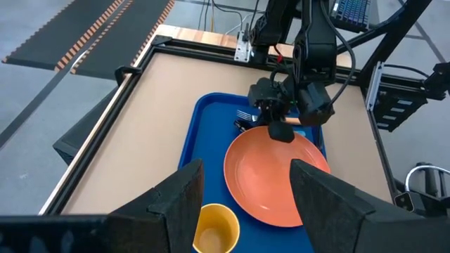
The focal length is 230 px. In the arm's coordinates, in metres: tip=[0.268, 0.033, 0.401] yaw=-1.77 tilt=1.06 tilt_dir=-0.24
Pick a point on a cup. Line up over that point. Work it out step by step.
Cup: at (218, 231)
Where the gripper would land: below the picture
Offset right in the picture ≈ 0.002 m
Offset up in the picture ≈ 0.095 m
Picture right, in the arm's axes = (cos(yaw), sin(yaw)) = (cos(-1.77), sin(-1.77)) = (-0.198, -0.980)
Picture up, in the arm's axes = (-sin(yaw), cos(yaw)) = (0.980, -0.198)
Move = offset right * picture right + offset up * picture up = 0.002 * (-0.198, -0.980) + 0.095 * (0.980, -0.198) = (0.093, -0.021) m
Goal = tip + move = (0.268, 0.033) + (0.093, -0.021) = (0.361, 0.012) m
Length of the move = sqrt(0.093^2 + (-0.021)^2) = 0.095 m
Lined up to begin with (within 0.02 m)? 0.095 >= 0.02, so no
